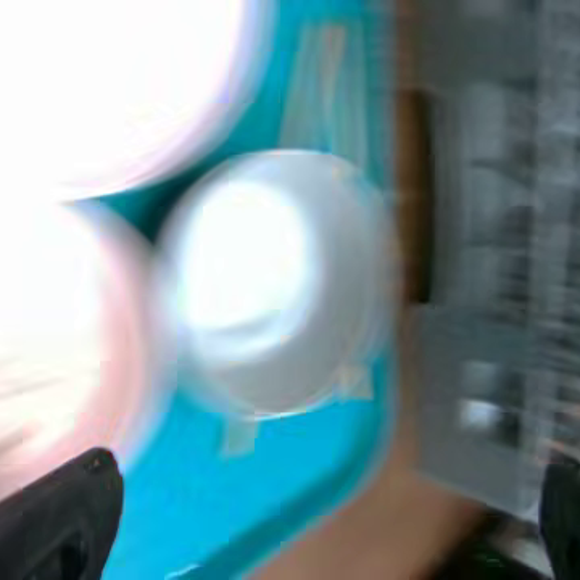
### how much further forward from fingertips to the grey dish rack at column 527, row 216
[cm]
25.3 centimetres from the fingertips.

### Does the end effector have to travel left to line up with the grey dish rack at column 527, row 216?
No

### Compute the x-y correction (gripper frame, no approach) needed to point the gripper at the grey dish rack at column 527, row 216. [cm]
Shift 12.5 centimetres right and 3.2 centimetres down.

